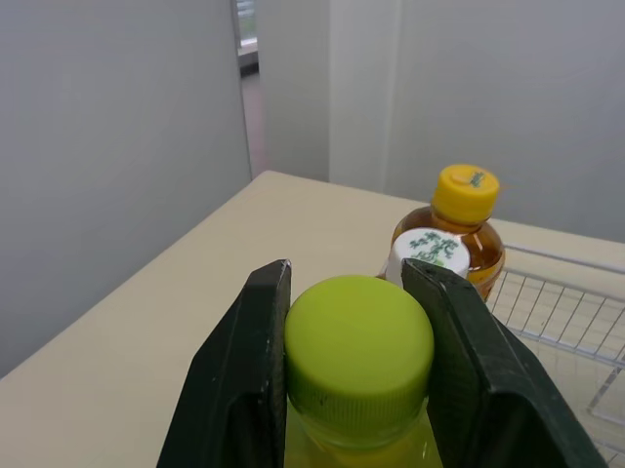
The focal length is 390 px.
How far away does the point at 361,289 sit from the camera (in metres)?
0.08

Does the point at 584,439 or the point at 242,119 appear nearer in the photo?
the point at 584,439

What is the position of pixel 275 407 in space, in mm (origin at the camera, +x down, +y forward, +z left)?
(27, 61, 6)

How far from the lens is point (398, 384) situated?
0.07m

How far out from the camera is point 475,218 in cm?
18.7

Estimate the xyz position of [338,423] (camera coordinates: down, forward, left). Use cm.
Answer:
(3.4, 7.0, -0.4)

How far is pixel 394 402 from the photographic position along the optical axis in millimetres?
67

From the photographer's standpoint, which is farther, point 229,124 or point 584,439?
point 229,124

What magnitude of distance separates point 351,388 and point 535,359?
30 mm

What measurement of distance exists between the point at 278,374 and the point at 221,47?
805 mm

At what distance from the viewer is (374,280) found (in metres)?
0.08

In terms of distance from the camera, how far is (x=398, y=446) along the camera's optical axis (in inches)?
3.02

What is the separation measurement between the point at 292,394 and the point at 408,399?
0.02 metres

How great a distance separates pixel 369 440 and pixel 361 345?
0.057 ft

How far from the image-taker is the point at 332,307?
3.11 inches

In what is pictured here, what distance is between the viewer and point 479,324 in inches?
2.62

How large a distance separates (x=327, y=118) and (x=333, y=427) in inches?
33.40

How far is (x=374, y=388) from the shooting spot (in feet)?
0.22

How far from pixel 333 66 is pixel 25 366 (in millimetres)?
729

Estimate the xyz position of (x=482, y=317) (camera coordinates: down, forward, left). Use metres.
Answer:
(0.015, 0.068, -0.030)
